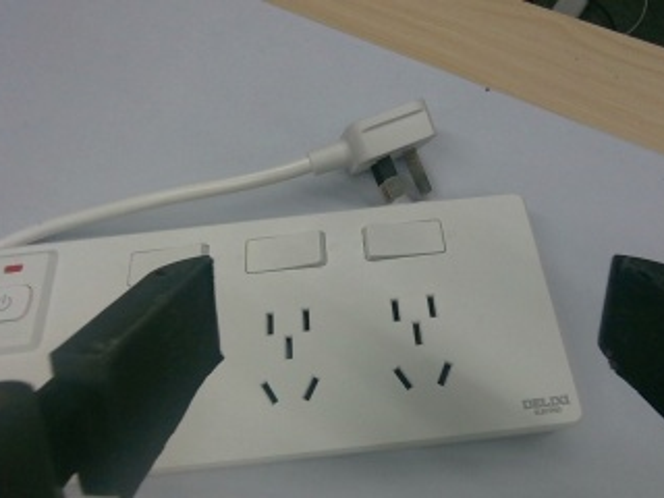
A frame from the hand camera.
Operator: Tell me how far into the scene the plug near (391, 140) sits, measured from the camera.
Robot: 178 mm
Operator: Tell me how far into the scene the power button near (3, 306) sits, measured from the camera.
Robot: 172 mm
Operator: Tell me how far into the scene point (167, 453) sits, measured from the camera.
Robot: 146 mm
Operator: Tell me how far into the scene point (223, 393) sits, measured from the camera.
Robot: 151 mm
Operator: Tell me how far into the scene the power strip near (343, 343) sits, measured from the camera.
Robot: 153 mm
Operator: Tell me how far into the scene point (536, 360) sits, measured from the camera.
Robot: 143 mm
